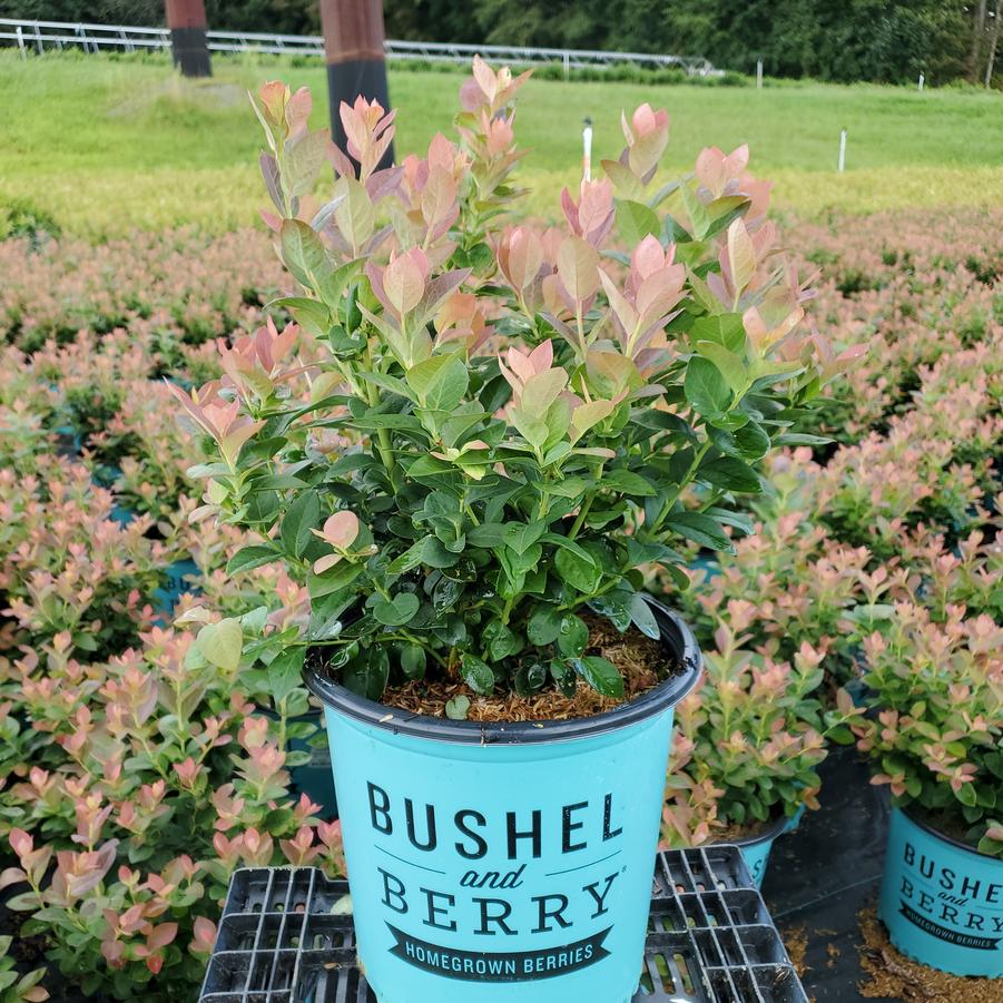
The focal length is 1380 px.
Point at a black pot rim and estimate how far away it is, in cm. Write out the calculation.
Location: (523, 729)
Edge pixels: (320, 699), (697, 679)
Size in pixels = sqrt((697 - 320)**2 + (699 - 679)**2) = 378 px
Physical size ~ 27.6 cm
Depth = focal length * physical size / size in pixels = 1380 * 27.6 / 378 = 100.8 cm
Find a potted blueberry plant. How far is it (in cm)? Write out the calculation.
Location: (749, 745)
Edge pixels: (723, 841), (749, 605)
Size in pixels = sqrt((749 - 723)**2 + (841 - 605)**2) = 237 px
Physical size ~ 29.5 cm
Depth = focal length * physical size / size in pixels = 1380 * 29.5 / 237 = 171.8 cm
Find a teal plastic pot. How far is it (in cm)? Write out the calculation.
Location: (502, 843)
Edge pixels: (352, 893), (662, 789)
Size in pixels = sqrt((662 - 352)**2 + (893 - 789)**2) = 327 px
Physical size ~ 25.0 cm
Depth = focal length * physical size / size in pixels = 1380 * 25.0 / 327 = 105.5 cm
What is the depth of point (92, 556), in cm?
196.5
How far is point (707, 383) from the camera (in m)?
0.988
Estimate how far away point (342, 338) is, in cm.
101.9
